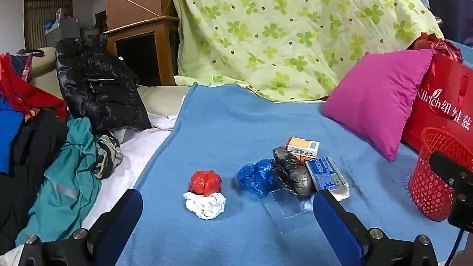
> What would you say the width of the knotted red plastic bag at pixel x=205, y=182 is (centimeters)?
5.9
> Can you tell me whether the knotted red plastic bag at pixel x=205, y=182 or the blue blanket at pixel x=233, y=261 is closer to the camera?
blue blanket
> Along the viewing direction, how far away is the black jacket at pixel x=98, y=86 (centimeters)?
63.0
